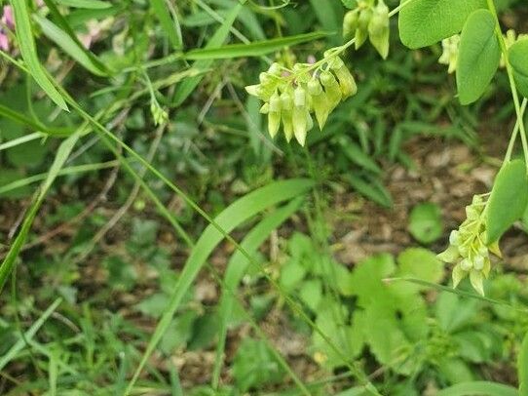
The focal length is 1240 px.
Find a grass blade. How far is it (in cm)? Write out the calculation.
Pixel: (212, 241)
Endpoints: (125, 393), (294, 178)
Size in pixels = sqrt((294 - 125)^2 + (393 - 178)^2) = 273 px
True size: about 12.0 cm
Depth = focal length * true size / size in pixels = 1240 * 12.0 / 273 = 54.5 cm
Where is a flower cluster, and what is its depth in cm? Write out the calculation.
Pixel: (303, 94)
Endpoints: (262, 112), (349, 71)
Size in pixels = sqrt((349 - 262)^2 + (112 - 71)^2) = 96 px
True size: about 2.5 cm
Depth = focal length * true size / size in pixels = 1240 * 2.5 / 96 = 32.3 cm
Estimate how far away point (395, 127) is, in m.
0.696
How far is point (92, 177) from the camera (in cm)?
69.7
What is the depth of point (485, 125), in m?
0.695
